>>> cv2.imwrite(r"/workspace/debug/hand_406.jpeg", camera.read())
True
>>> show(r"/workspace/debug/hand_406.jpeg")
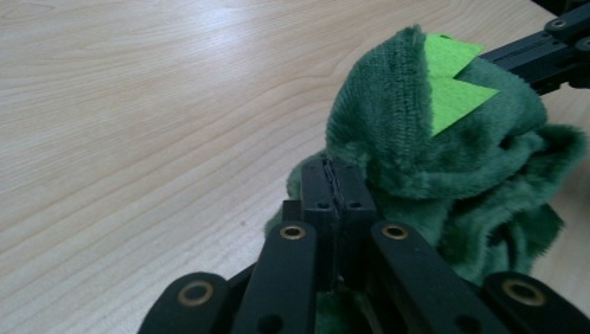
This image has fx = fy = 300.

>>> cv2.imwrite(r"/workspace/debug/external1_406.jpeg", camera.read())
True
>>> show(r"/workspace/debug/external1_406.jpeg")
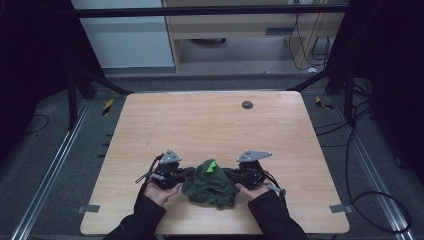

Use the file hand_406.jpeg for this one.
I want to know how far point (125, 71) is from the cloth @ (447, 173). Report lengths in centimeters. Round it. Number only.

20

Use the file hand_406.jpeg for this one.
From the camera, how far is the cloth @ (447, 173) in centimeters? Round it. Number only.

11

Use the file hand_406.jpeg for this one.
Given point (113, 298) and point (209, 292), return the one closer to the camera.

point (209, 292)

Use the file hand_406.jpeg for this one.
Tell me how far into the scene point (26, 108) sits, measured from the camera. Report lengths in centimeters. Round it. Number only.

17

